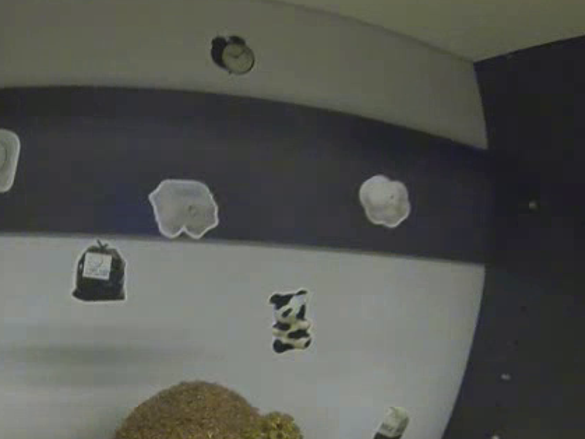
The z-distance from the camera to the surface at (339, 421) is 14.0 inches.
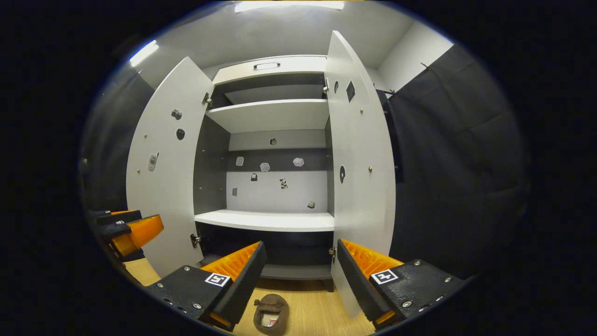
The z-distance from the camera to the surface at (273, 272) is 15.2 inches.
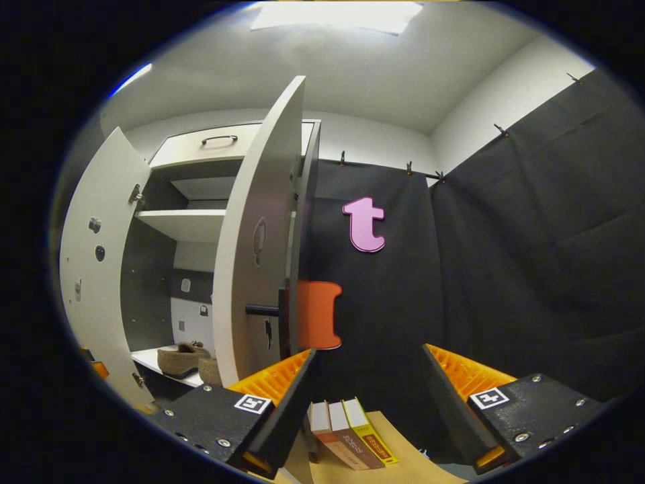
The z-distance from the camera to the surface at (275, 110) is 8.1 inches.
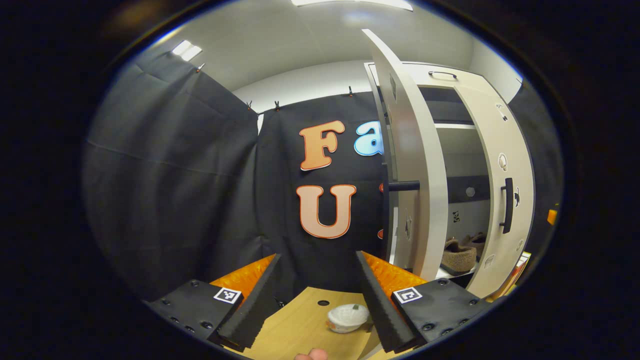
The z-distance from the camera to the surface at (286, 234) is 42.0 inches.
